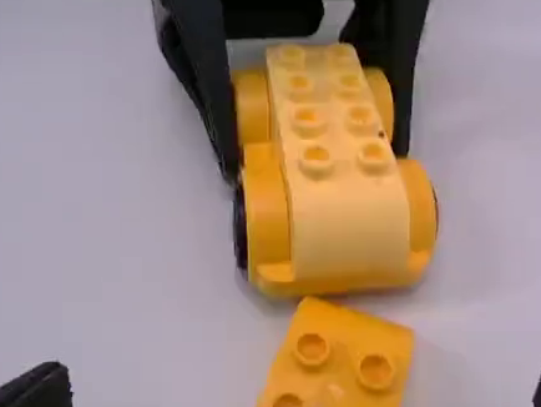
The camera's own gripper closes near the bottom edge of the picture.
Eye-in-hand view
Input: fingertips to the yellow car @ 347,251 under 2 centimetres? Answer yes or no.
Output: no
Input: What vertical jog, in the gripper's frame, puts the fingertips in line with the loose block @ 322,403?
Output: 2.1 centimetres down
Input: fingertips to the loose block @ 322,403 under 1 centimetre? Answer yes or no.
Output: no
